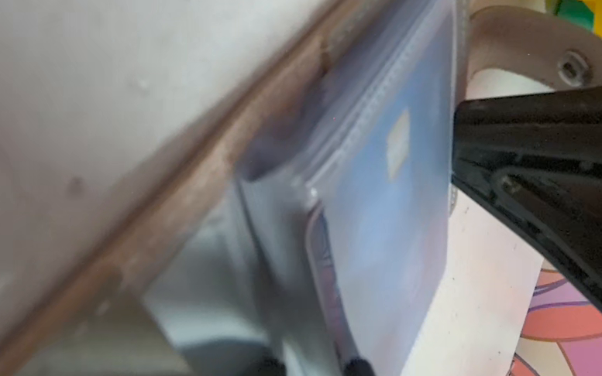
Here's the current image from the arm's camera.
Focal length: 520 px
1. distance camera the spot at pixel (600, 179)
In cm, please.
The depth is 12.4 centimeters.
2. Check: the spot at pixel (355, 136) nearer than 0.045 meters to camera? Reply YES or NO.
NO
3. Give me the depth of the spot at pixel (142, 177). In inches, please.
It's about 2.4 inches away.
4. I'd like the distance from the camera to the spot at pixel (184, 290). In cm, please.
About 7.6 centimeters.
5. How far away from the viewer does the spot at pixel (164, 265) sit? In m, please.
Roughly 0.071 meters.
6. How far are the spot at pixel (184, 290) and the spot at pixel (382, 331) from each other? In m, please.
That's roughly 0.066 meters.
